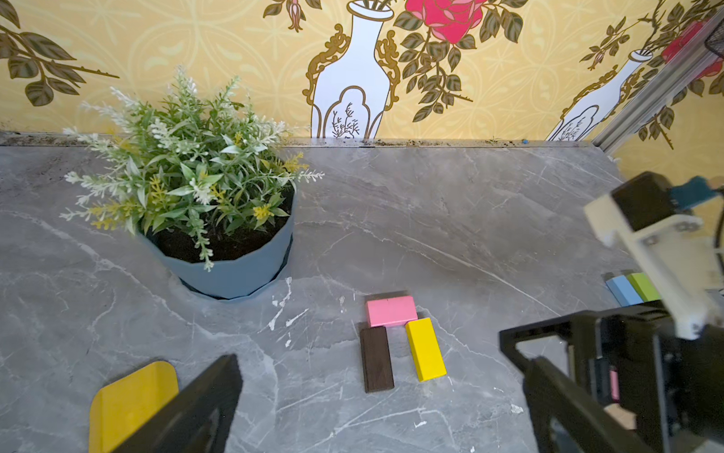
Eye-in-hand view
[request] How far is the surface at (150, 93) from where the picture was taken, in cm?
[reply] 42.0 cm
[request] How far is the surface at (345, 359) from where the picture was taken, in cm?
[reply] 35.1 cm
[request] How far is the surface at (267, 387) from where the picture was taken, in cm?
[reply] 32.4 cm
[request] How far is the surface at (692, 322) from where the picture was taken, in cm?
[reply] 15.1 cm
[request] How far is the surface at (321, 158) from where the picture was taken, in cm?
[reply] 49.4 cm
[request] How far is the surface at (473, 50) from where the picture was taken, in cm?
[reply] 46.0 cm
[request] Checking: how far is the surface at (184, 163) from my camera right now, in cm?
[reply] 21.8 cm
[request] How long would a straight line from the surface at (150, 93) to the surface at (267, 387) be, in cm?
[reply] 39.3 cm
